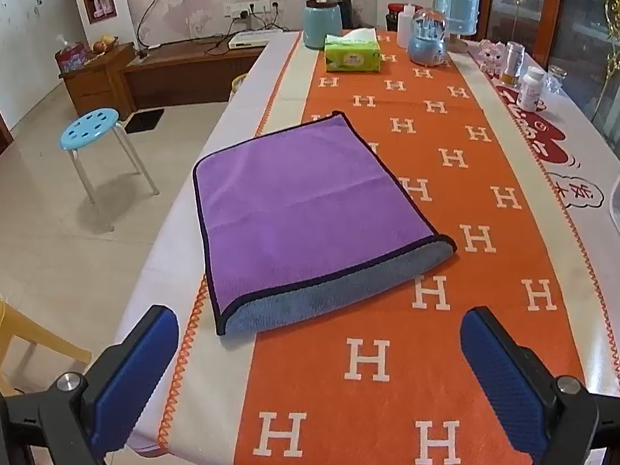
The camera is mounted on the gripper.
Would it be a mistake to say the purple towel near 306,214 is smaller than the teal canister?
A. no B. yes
B.

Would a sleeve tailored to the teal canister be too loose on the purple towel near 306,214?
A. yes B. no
B.

